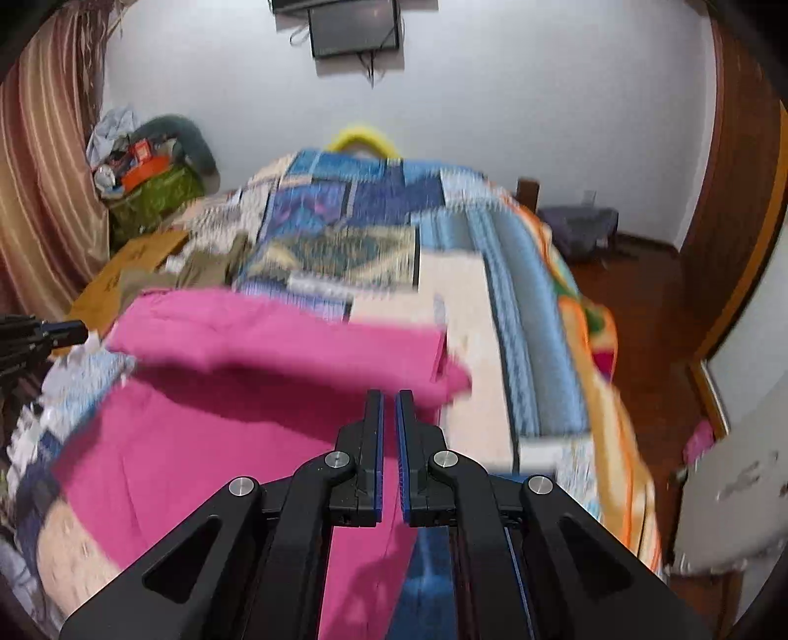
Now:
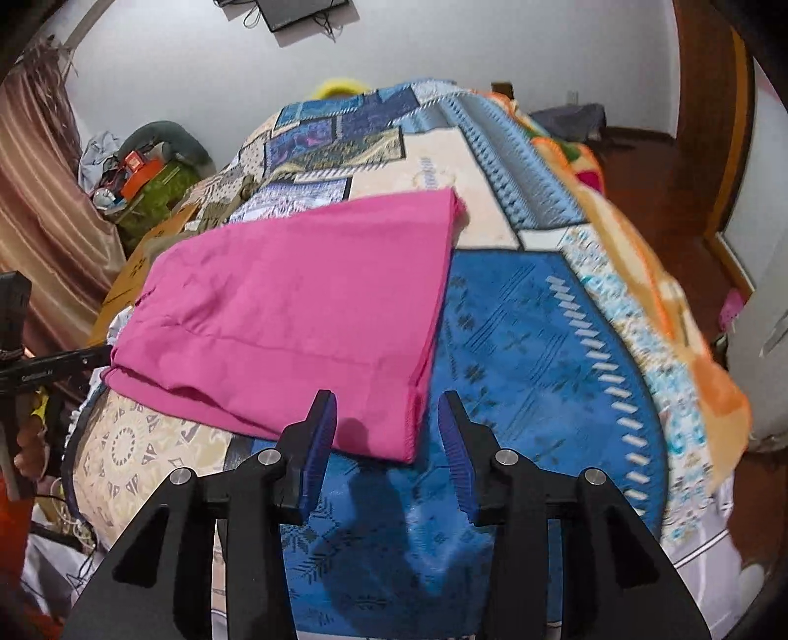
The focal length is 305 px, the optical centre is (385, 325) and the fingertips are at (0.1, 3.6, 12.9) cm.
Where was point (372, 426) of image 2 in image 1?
out of view
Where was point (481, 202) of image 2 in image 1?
[489, 390]
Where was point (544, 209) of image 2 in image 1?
[551, 412]
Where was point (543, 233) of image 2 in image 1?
[542, 445]
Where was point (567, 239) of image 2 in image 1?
[563, 454]
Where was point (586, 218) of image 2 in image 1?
[589, 427]
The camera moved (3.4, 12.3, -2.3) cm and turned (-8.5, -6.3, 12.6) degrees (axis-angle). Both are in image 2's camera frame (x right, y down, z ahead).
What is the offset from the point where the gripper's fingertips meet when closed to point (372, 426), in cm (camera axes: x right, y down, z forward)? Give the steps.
In image 1: out of view, so can't triangulate
Depth by eye ≈ 14.0 cm
Right of the camera ≈ -0.6 cm
Down from the camera ≈ 4.9 cm
From the fingertips = (right, down, depth) - fingertips = (-0.6, 4.9, 14.0) - (0.1, 3.6, 12.9) = (-0.7, 1.3, 1.1) cm
If I closed now, would that point be between the fingertips? maybe
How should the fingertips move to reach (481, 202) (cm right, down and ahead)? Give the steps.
In image 1: (489, 390)
Lens distortion: too large to triangulate
Depth by eye ≈ 28.5 cm
Right of the camera ≈ 10.0 cm
Down from the camera ≈ -12.7 cm
From the fingertips = (right, down, depth) - fingertips = (10.0, -12.7, 28.5) - (0.1, 3.6, 12.9) = (9.9, -16.3, 15.6) cm
If I closed now, would that point be between the fingertips? no
